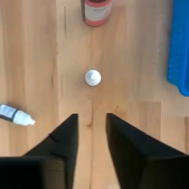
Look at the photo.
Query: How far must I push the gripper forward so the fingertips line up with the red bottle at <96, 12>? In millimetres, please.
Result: The approach-axis offset between the TCP and the red bottle at <96, 12> is 97 millimetres.
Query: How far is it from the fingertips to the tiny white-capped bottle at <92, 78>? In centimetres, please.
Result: The Euclidean distance from the gripper fingertips to the tiny white-capped bottle at <92, 78> is 12.0 centimetres.
